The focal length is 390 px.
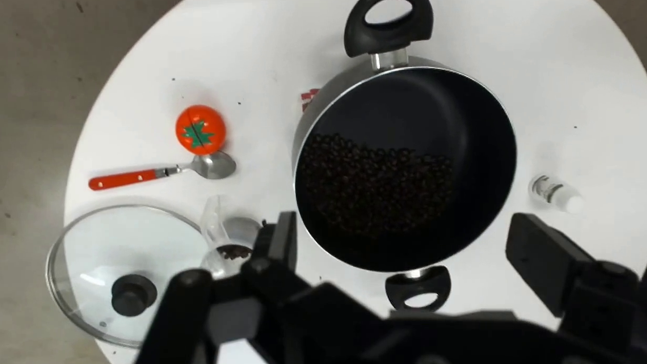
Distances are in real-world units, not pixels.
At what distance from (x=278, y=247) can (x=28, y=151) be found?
4.773 feet

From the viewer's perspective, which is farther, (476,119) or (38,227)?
(38,227)

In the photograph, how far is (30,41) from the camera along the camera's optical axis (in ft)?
3.74

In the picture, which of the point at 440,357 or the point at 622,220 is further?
the point at 622,220

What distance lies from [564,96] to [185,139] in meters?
0.48

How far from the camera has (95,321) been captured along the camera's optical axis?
1.915ft

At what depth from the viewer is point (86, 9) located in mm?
1124

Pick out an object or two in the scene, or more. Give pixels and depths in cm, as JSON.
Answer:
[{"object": "tomato", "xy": [200, 130], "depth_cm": 44.3}, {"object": "spoon", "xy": [161, 173], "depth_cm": 50.1}]

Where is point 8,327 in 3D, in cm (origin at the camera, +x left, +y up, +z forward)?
(118.1, -54.5, 146.0)

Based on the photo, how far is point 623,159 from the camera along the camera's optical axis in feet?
1.80

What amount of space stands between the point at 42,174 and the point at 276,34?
3.928 ft

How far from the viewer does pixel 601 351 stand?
76 millimetres

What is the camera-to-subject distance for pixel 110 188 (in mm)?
504

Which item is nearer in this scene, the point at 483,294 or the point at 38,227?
the point at 483,294

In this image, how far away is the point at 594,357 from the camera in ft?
0.24

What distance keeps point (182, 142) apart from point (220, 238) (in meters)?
0.13

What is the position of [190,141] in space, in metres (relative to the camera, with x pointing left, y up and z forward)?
(0.152, 0.046, 0.444)

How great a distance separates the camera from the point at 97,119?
1.560 feet
